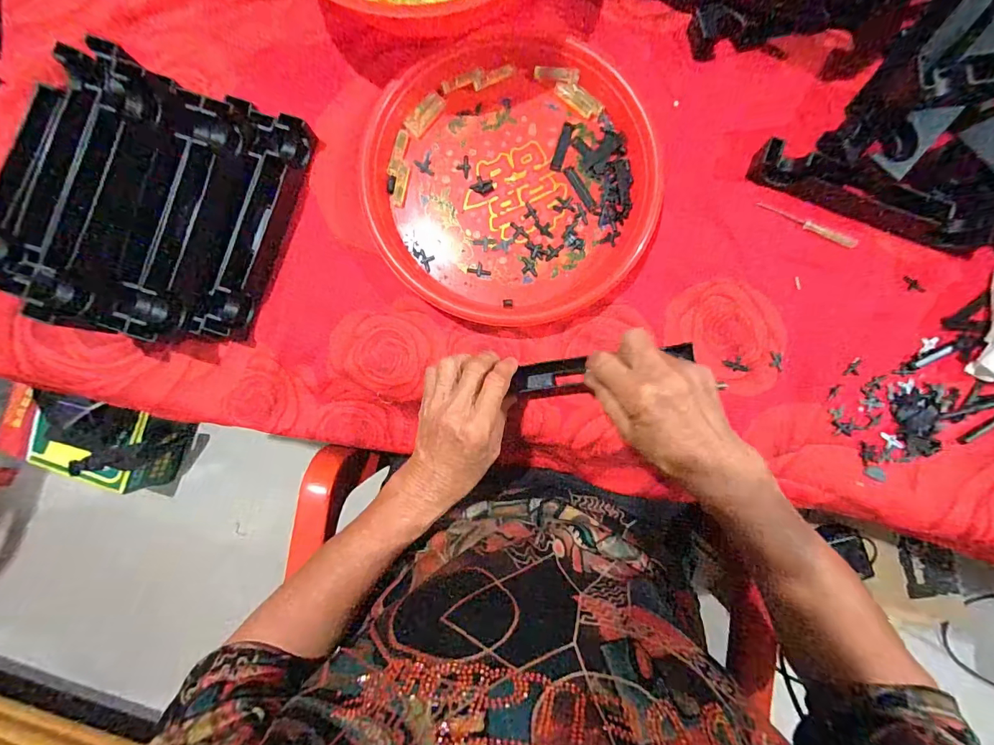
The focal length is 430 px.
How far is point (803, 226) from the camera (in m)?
0.38
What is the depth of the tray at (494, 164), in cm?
37.6
